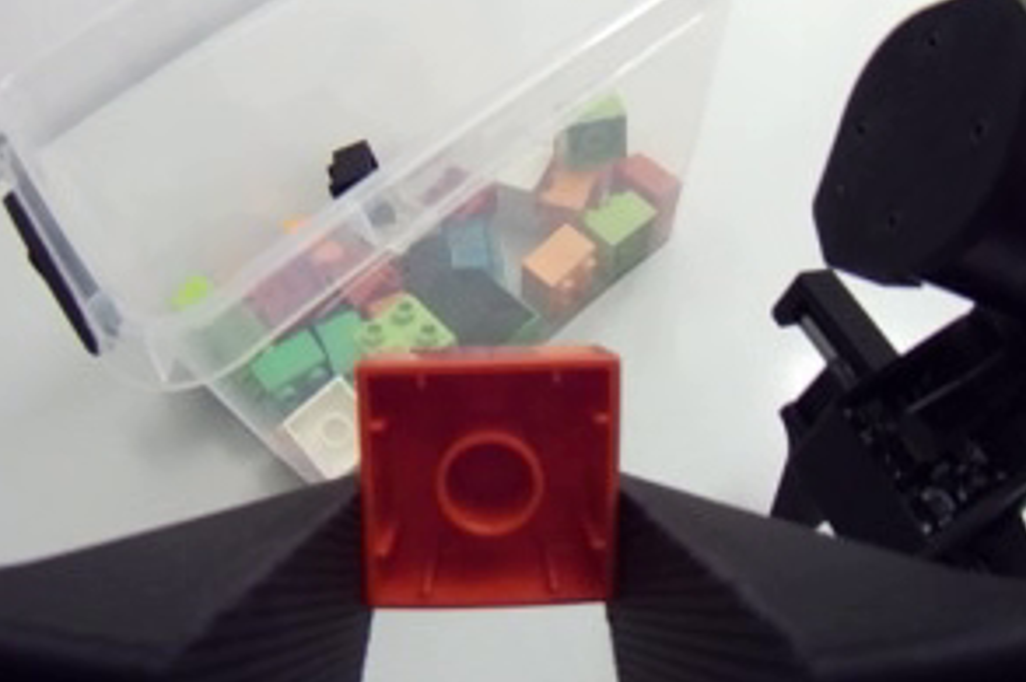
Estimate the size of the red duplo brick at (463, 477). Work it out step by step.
Real size ≈ 3.2 cm
Endpoints: (358, 477), (618, 477)
Size in pixels = 618 − 358 = 260 px
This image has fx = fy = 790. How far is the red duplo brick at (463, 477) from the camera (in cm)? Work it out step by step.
Distance from the camera = focal length × real size / size in pixels = 790 × 3.2 / 260 = 9.7 cm
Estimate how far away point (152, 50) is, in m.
0.307
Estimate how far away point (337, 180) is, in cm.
38.8
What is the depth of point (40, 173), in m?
0.242
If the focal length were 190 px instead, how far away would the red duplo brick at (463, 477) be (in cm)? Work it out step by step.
Distance from the camera = focal length × real size / size in pixels = 190 × 3.2 / 260 = 2.3 cm
